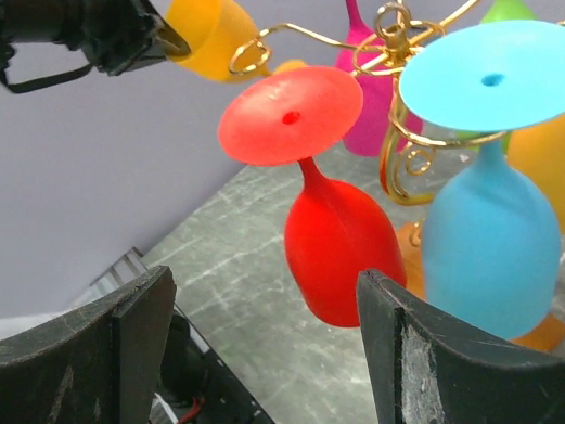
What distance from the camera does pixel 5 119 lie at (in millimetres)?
551

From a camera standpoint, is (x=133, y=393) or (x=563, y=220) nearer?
(x=133, y=393)

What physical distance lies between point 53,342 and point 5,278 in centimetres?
66.5

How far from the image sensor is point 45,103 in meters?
0.571

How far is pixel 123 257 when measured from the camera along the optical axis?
73.2 cm

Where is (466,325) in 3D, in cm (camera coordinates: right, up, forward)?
(4.0, -2.5, 9.1)

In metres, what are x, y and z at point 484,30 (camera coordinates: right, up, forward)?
(0.092, 0.083, 0.196)

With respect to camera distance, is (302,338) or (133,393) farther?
(302,338)

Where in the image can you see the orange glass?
(204, 27)

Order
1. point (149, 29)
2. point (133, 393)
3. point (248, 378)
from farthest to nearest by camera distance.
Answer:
point (248, 378), point (149, 29), point (133, 393)

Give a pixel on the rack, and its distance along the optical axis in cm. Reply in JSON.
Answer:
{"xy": [395, 33], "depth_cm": 25.5}

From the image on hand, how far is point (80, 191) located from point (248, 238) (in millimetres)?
265

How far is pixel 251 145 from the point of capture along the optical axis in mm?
209

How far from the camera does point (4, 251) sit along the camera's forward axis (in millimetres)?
611

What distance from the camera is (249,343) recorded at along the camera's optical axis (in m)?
0.538

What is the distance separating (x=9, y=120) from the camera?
55.4cm

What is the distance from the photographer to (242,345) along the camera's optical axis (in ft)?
1.769

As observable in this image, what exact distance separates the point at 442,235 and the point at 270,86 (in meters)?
0.127

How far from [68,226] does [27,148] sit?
135 millimetres
